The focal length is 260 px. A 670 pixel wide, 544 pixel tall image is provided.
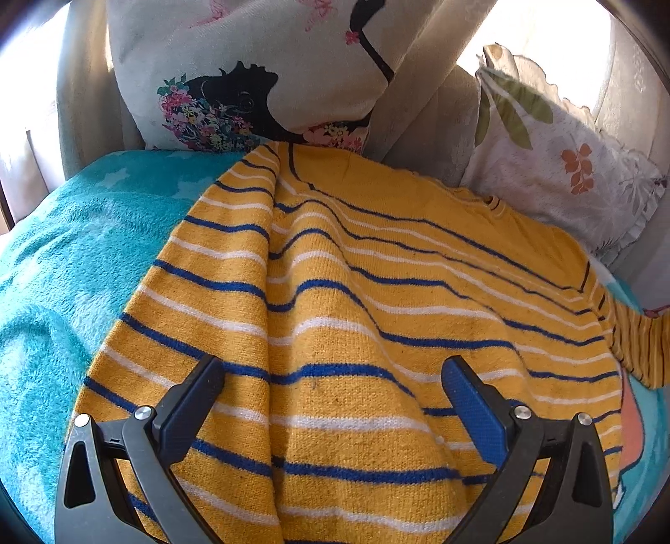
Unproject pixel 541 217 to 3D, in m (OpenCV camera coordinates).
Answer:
(0.313, -0.095, 0.284)

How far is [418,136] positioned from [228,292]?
0.33 metres

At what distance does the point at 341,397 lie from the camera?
0.285 ft

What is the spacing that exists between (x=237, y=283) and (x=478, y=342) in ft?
0.47

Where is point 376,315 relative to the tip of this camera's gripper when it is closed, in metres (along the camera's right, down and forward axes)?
(0.025, -0.015, 0.015)

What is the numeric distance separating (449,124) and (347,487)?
38.3 cm

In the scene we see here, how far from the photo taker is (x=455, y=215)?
0.24m

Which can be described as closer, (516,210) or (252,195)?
(252,195)

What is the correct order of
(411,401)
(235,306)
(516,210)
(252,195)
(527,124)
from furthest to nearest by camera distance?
(516,210)
(527,124)
(252,195)
(235,306)
(411,401)

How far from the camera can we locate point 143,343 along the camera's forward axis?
103mm

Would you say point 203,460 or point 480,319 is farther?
point 480,319

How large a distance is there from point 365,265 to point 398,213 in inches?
3.43

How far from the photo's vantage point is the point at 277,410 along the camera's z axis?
99 millimetres

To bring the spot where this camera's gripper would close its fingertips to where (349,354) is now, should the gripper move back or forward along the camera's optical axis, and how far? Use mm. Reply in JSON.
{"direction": "back", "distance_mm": 33}

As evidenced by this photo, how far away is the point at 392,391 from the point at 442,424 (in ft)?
0.15

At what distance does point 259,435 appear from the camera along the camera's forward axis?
0.285ft

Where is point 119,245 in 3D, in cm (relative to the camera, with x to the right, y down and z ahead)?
(-17.5, -3.0, 15.5)

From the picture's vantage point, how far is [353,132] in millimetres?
269

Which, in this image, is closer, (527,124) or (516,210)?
(527,124)

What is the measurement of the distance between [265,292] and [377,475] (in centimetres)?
10.4

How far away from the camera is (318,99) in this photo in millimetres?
208

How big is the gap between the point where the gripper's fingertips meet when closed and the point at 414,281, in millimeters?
73

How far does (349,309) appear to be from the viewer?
0.12 metres

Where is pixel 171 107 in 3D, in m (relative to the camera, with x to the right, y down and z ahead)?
(-0.181, -0.194, 0.197)

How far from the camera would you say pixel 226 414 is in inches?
3.63

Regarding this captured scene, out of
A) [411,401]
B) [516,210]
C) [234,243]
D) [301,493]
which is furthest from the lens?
[516,210]

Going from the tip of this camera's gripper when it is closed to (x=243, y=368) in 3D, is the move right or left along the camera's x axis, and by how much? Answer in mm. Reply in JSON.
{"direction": "left", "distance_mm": 40}
